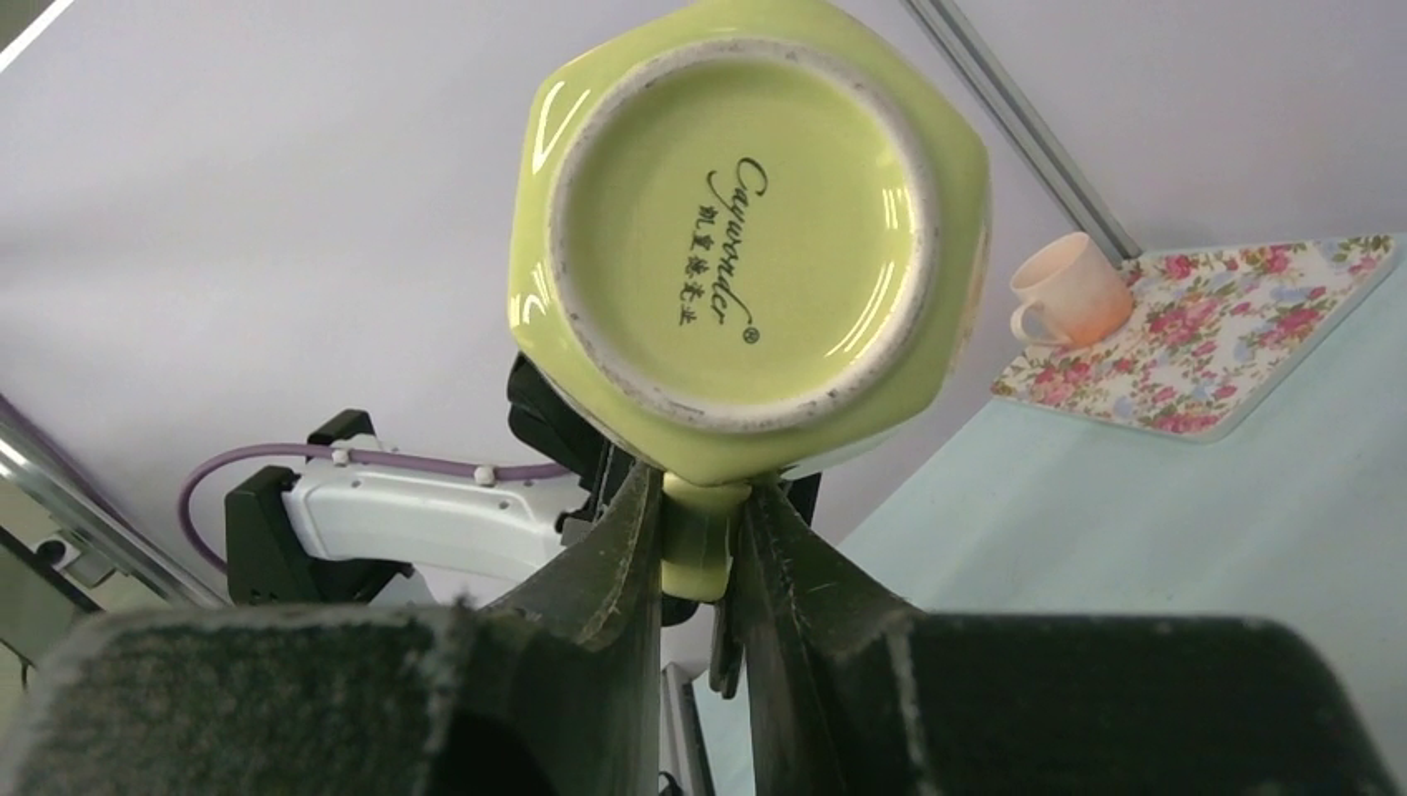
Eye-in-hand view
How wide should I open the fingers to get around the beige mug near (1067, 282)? 11.1 centimetres.
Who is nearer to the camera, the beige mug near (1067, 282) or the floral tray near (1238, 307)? The floral tray.
